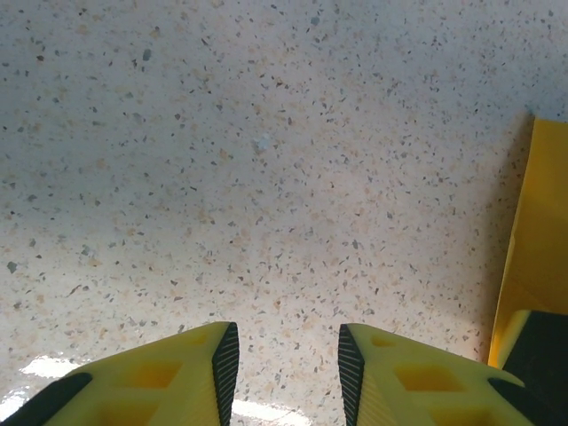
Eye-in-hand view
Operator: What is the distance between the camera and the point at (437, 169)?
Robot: 20.2 cm
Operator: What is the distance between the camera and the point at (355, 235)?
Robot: 18.6 cm
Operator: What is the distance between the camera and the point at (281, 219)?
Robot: 17.3 cm
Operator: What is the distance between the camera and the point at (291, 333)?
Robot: 17.6 cm
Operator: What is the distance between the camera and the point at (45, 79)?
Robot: 14.1 cm
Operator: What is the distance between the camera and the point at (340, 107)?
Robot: 18.2 cm
